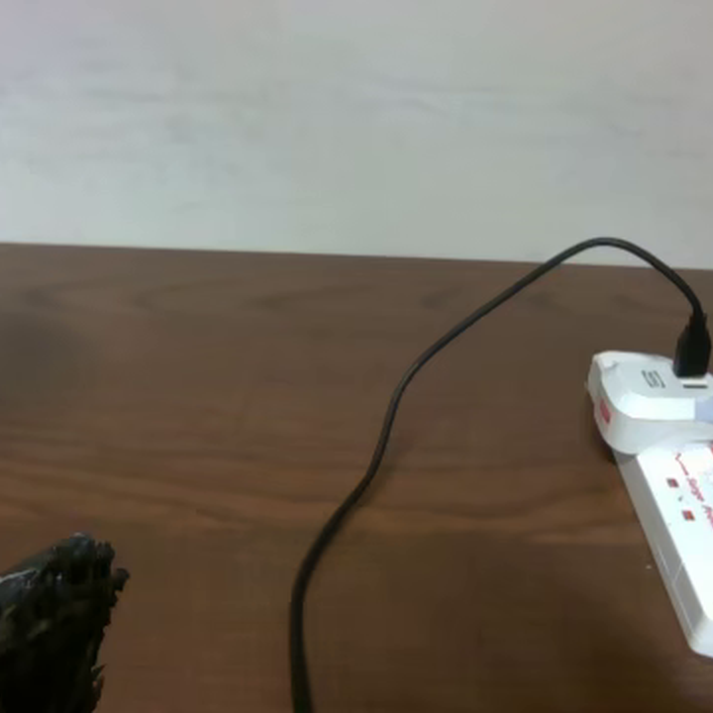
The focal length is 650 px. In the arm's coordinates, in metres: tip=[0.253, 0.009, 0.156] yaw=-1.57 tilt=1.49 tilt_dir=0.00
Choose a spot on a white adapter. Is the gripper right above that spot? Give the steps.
White adapter: pixel (666, 416)
Where the gripper would land: below the image
Error right in the image ≈ 0.130 m
Error up in the image ≈ 0.207 m
Image right, in the arm's axes = (cos(yaw), sin(yaw)) = (cos(-1.57), sin(-1.57)) = (0.001, -1.000)
Image up, in the arm's axes = (-sin(yaw), cos(yaw)) = (1.000, 0.001)
Move = error right × image right + error up × image up = 0.130 × (0.001, -1.000) + 0.207 × (1.000, 0.001) = (0.207, -0.130) m
Target = tip + move = (0.253, 0.009) + (0.207, -0.130) = (0.460, -0.121) m
Distance to move = √(0.207² + (-0.130)²) = 0.244 m
Lined up (within 0.02 m)? 0.244 ≥ 0.02, so no
